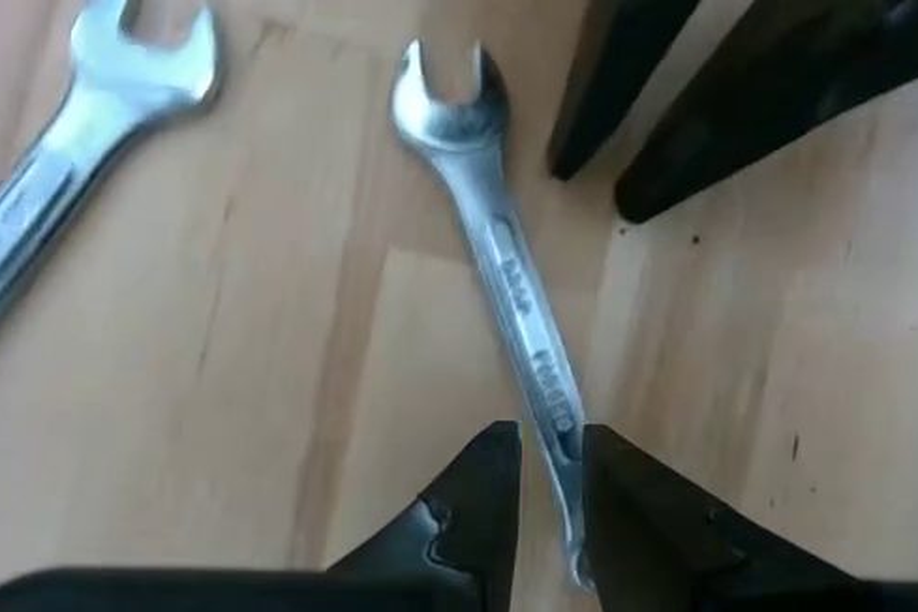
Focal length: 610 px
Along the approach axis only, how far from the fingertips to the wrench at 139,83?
The gripper's remaining advance to be level with the wrench at 139,83 is 1.4 cm.
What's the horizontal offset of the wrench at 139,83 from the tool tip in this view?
The left/right displacement of the wrench at 139,83 relative to the tool tip is 7.1 cm left.
